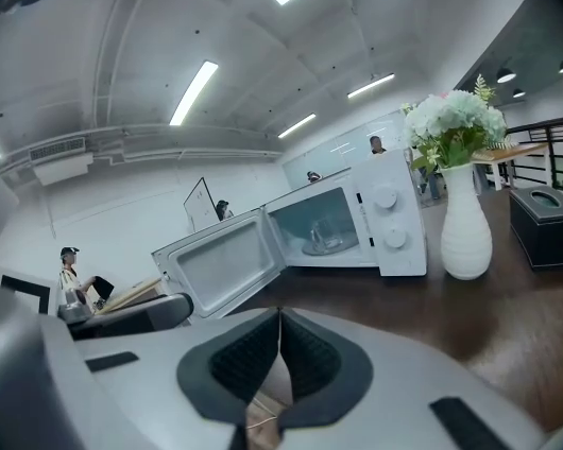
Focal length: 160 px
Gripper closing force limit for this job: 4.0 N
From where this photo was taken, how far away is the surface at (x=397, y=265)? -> 278 millimeters.
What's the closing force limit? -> The gripper's closing force limit is 4.0 N.
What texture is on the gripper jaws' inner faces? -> Fine ridged grid
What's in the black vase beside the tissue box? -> The vase is white, not black, and it holds pale flowers with greenery.
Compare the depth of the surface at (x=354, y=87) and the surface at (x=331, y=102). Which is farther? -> The surface at (x=331, y=102).
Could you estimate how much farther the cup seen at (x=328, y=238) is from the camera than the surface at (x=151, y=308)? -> 361 millimeters.
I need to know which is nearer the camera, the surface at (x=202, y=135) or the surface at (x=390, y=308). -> The surface at (x=390, y=308).
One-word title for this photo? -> Microwave
